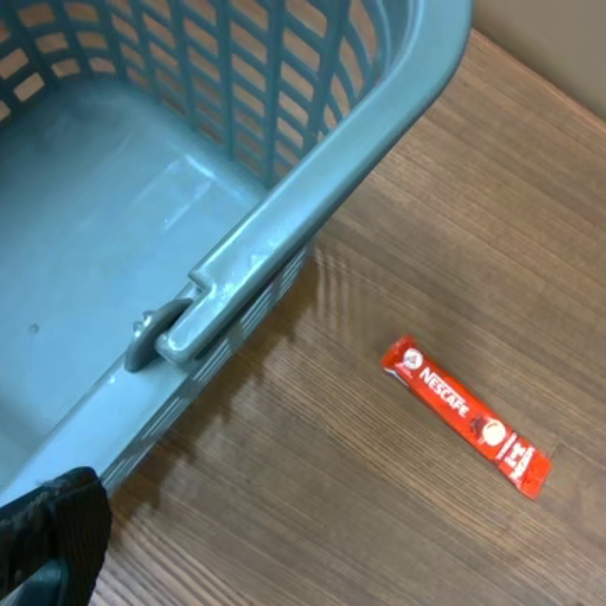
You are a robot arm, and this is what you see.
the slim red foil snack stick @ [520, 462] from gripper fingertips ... 35 cm.
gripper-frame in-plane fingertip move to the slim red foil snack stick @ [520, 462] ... Right 11 cm, down 22 cm.
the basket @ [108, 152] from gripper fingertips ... 41 cm.
